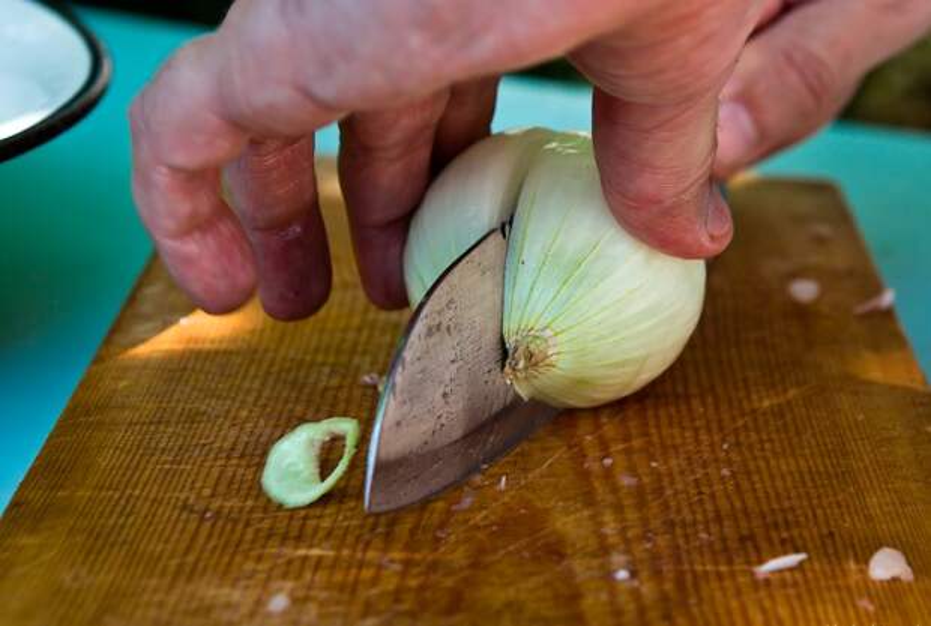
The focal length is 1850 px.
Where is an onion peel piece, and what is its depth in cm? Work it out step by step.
Position in the image: (305, 461)
Edge pixels: (269, 497), (353, 419)
Apparent size = sqrt((353 - 269)^2 + (497 - 419)^2) = 115 px
True size ≈ 2.8 cm
Depth = focal length * true size / apparent size = 1850 * 2.8 / 115 = 45.0 cm
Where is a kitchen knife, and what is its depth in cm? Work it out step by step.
Position in the image: (449, 389)
Edge pixels: (410, 503), (503, 227)
Apparent size = sqrt((503 - 410)^2 + (503 - 227)^2) = 291 px
True size ≈ 6.9 cm
Depth = focal length * true size / apparent size = 1850 * 6.9 / 291 = 43.9 cm
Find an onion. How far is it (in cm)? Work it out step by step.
Position in the image: (557, 267)
Edge pixels: (455, 159), (656, 376)
Apparent size = sqrt((656 - 455)^2 + (376 - 159)^2) = 296 px
True size ≈ 7.3 cm
Depth = focal length * true size / apparent size = 1850 * 7.3 / 296 = 45.6 cm
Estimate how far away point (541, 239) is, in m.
0.453
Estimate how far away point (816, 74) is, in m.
0.551
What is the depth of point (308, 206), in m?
0.483
